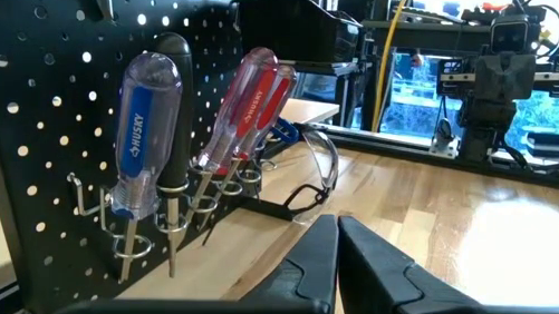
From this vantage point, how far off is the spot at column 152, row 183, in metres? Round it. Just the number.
0.26
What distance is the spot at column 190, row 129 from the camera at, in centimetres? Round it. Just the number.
28
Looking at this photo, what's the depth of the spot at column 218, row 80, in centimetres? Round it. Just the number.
37
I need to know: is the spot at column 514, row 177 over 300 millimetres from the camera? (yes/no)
Yes.
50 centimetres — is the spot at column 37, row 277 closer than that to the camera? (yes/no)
Yes.
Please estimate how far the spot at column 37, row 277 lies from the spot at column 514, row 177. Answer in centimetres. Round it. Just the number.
70
